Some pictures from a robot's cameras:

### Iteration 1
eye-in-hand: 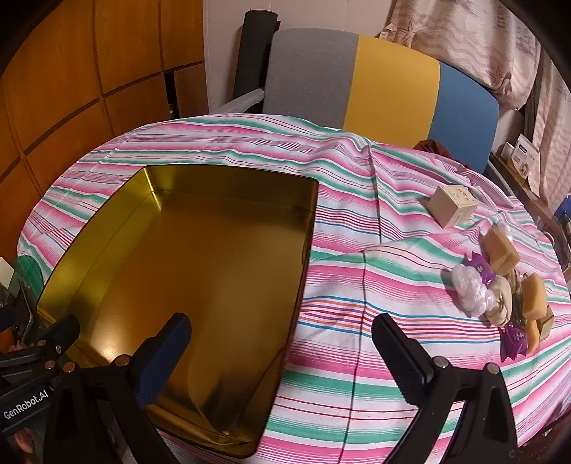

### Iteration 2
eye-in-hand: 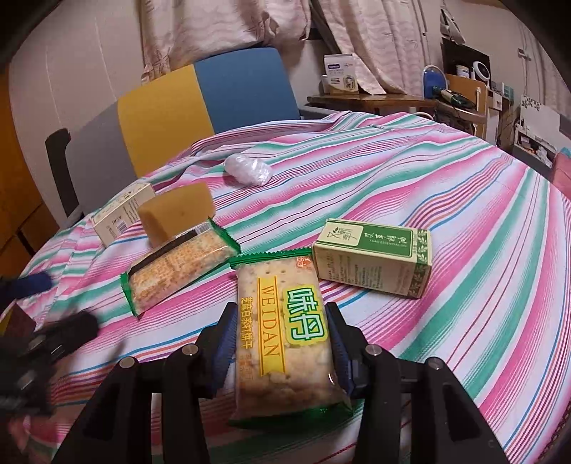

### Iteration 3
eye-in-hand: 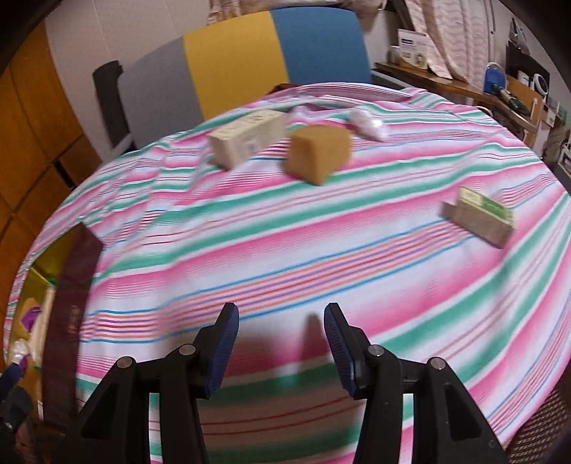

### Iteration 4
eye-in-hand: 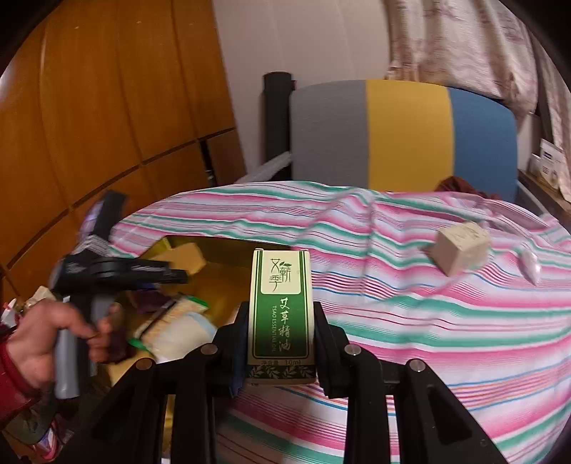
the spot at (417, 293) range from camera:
0.222 meters
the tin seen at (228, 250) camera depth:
0.341 meters
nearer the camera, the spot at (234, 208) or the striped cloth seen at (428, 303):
the striped cloth seen at (428, 303)
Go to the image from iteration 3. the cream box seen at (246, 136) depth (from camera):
0.246 meters
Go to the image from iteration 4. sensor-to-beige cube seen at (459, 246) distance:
0.221 meters
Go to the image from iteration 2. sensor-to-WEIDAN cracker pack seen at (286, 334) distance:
0.102 meters
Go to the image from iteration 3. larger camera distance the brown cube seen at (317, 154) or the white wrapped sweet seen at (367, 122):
the white wrapped sweet
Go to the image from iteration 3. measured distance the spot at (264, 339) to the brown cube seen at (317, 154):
0.174 meters
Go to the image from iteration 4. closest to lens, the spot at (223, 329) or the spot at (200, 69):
the spot at (223, 329)
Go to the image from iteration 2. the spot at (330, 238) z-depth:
0.133 meters
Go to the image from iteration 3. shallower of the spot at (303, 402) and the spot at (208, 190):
the spot at (303, 402)
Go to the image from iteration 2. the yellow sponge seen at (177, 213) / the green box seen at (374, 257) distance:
0.179 meters
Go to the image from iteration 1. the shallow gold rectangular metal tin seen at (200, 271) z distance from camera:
0.230 meters
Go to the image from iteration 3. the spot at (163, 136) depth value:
0.804 meters
